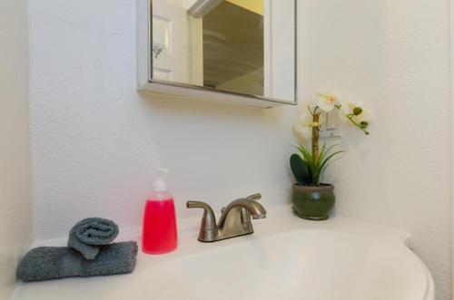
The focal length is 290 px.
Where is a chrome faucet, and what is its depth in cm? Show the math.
Position in the image: (229, 218)
Edges: (200, 227), (264, 208)
Apparent size = sqrt((264 - 200)^2 + (227 - 208)^2) = 67 px
Physical size: about 16.2 cm
Depth = focal length * physical size / apparent size = 290 * 16.2 / 67 = 70.1 cm
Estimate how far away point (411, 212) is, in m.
0.711
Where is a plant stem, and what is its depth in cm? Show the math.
Position in the image: (315, 136)
Edges: (315, 160), (316, 113)
Apparent size = sqrt((316 - 315)^2 + (160 - 113)^2) = 47 px
Physical size: about 14.3 cm
Depth = focal length * physical size / apparent size = 290 * 14.3 / 47 = 88.2 cm
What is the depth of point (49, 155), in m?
0.593
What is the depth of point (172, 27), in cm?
68.7
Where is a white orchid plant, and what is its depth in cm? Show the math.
Position in the image: (310, 131)
Edges: (296, 179), (344, 100)
Apparent size = sqrt((344 - 296)^2 + (179 - 100)^2) = 92 px
Physical size: about 27.8 cm
Depth = focal length * physical size / apparent size = 290 * 27.8 / 92 = 87.6 cm
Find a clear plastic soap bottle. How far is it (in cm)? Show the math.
Position in the image: (159, 219)
Edges: (158, 253), (162, 169)
Apparent size = sqrt((162 - 158)^2 + (253 - 169)^2) = 84 px
Physical size: about 18.0 cm
Depth = focal length * physical size / apparent size = 290 * 18.0 / 84 = 62.1 cm
